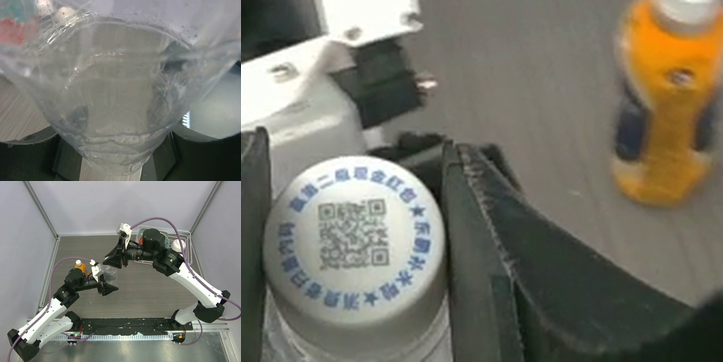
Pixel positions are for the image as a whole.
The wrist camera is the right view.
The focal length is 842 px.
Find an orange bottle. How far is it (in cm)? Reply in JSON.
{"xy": [670, 97], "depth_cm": 46.3}
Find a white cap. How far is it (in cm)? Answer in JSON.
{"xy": [357, 236], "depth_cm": 12.6}
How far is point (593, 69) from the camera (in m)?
0.658
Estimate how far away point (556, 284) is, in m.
0.083
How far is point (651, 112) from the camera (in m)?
0.487
